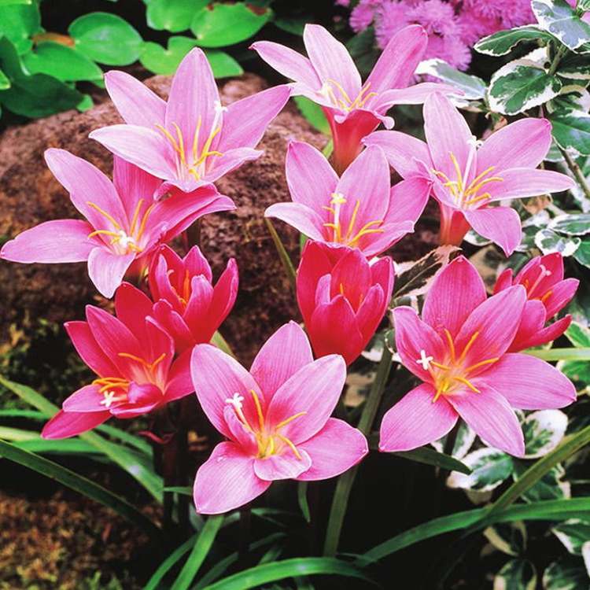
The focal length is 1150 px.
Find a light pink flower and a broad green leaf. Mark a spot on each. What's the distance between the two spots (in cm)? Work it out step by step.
Light pink flower: pixel (475, 170), depth ~ 38.6 cm
Broad green leaf: pixel (60, 63), depth ~ 54.5 cm
Offset across the image ~ 18.5 cm
Depth offset = 54.5 - 38.6 = 15.9 cm
Total distance = sqrt(offset across the image**2 + depth offset**2) = sqrt(18.5**2 + 15.9**2) = 24.4 cm
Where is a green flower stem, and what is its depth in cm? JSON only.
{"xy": [352, 472], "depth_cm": 40.1}
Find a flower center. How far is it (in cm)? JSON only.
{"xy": [451, 368], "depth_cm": 36.2}
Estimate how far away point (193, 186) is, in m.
0.355
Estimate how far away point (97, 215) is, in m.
0.376
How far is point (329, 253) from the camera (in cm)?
36.1
